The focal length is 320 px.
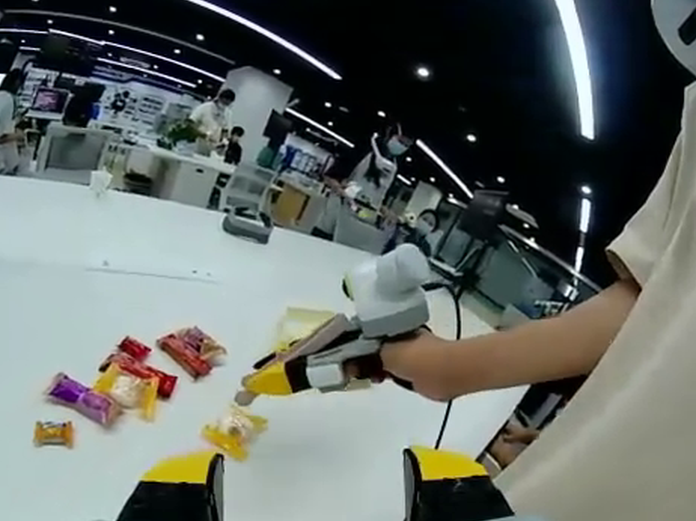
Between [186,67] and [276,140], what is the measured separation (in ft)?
10.451

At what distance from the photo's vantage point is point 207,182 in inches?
107.74

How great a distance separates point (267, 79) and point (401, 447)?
20.493ft

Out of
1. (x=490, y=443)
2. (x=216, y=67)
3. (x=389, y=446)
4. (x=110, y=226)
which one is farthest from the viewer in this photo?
(x=216, y=67)

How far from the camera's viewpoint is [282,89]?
5.391 meters

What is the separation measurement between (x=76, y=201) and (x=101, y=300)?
524mm

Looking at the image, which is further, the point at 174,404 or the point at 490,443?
the point at 490,443

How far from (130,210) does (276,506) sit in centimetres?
88.1

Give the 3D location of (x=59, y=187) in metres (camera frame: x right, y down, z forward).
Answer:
(-0.868, -0.272, 0.667)

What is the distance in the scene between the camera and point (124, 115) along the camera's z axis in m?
4.409

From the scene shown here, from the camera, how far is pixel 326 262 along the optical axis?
47.22 inches

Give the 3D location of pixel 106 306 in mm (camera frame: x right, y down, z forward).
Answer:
(-356, 57, 371)

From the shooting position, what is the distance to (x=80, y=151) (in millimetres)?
1294

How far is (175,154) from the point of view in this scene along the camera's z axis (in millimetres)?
2578

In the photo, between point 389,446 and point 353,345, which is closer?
point 353,345

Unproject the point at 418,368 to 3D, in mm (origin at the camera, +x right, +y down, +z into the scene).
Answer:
(65, 95, 273)

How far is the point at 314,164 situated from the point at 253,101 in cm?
167.1

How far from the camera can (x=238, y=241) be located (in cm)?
95.2

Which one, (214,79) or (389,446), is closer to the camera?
(389,446)

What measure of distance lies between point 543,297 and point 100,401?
239.55 inches

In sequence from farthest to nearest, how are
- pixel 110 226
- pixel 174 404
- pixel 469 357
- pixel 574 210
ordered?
pixel 574 210
pixel 110 226
pixel 174 404
pixel 469 357

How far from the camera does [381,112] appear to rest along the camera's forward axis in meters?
5.365

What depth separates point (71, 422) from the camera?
0.182 metres
